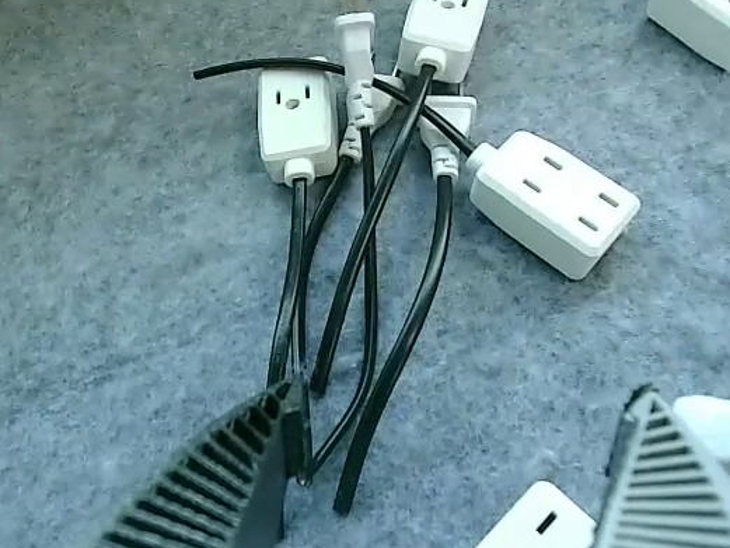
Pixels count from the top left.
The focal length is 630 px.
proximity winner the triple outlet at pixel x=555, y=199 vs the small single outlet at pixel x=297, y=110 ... The triple outlet
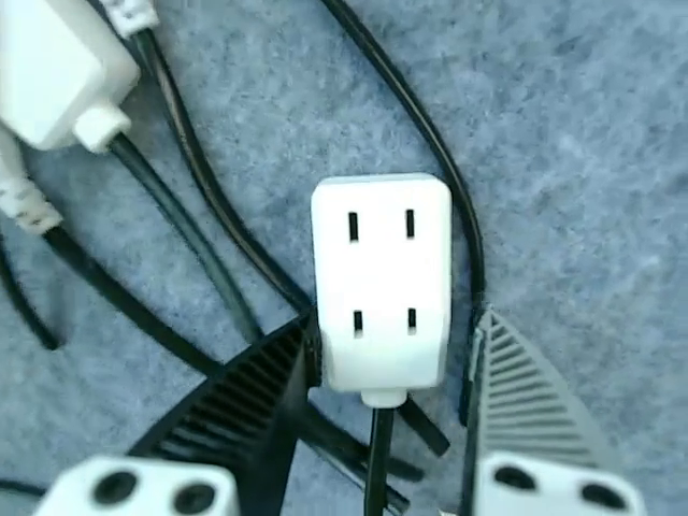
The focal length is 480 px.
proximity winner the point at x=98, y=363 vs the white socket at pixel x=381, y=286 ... The white socket at pixel x=381, y=286
